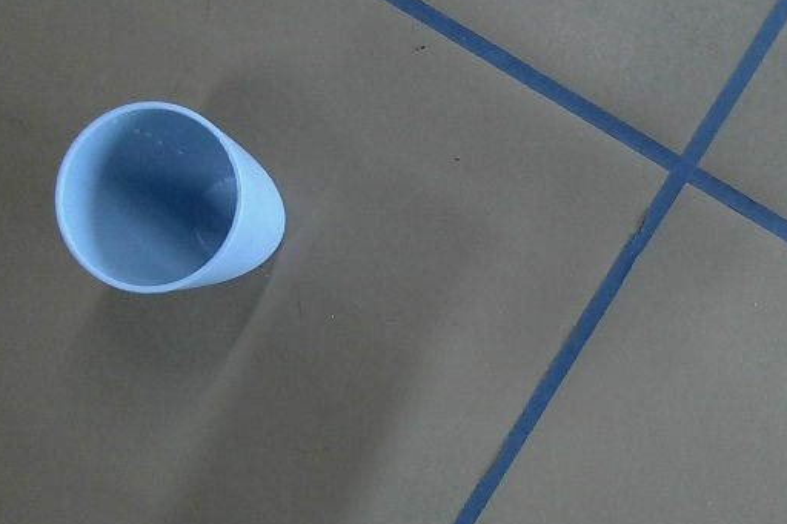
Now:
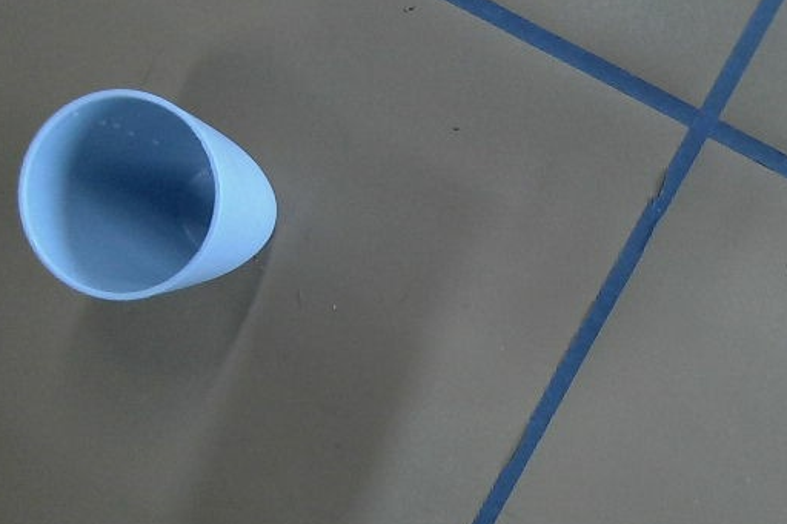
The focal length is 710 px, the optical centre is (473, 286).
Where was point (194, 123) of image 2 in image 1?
[223, 138]
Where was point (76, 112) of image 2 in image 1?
[115, 119]
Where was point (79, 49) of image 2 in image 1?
[111, 63]
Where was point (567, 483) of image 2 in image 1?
[541, 496]
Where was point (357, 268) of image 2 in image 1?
[356, 281]
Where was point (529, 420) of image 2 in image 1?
[508, 434]
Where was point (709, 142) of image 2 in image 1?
[687, 186]
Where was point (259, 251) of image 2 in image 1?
[265, 260]
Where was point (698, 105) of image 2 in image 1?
[679, 152]
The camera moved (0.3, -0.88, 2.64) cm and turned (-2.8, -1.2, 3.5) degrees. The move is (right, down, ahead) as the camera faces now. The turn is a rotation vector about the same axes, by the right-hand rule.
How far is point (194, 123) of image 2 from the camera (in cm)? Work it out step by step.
Same point in image 1: (223, 138)
Lens distortion: small
Corrected for the turn = (223, 138) rotated by (2.8, 1.2, -3.5) degrees = (227, 118)
Disparity in x = 227 - 194 = 33 px
Pixels from centre = 227 - 473 = -246 px
Depth = (focal length * move right - pixels from centre * move ahead) / disparity = (710 * 0.3 - (-246) * 2.64) / 33 = (213 - (-649.44)) / 33 = 862.44 / 33 = 26.1 cm
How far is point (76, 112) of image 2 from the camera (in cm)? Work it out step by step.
Same point in image 1: (115, 119)
Lens distortion: small
Corrected for the turn = (115, 119) rotated by (2.8, 1.2, -3.5) degrees = (119, 106)
Disparity in x = 119 - 76 = 43 px
Pixels from centre = 119 - 473 = -354 px
Depth = (focal length * move right - pixels from centre * move ahead) / disparity = (710 * 0.3 - (-354) * 2.64) / 43 = (213 - (-934.56)) / 43 = 1147.56 / 43 = 26.7 cm
